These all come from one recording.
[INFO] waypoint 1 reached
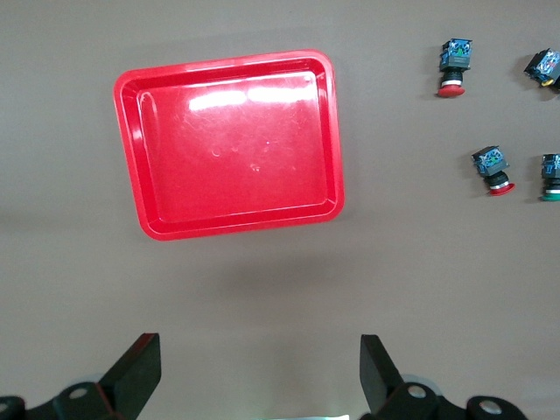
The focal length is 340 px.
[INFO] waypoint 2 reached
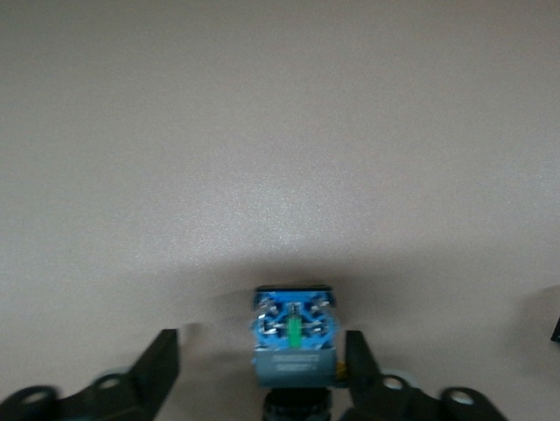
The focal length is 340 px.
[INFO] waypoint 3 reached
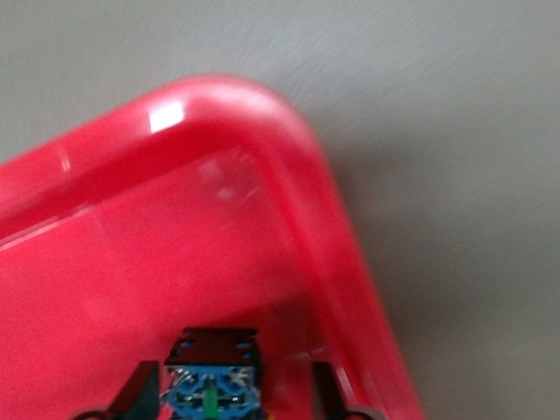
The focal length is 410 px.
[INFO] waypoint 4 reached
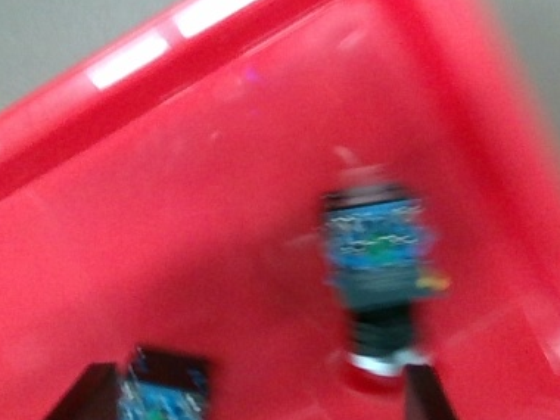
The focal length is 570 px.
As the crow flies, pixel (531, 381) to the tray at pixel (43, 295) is 209 millimeters.
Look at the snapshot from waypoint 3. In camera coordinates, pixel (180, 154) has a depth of 151 millimeters.
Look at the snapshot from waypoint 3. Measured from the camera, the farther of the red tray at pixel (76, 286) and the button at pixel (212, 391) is the red tray.
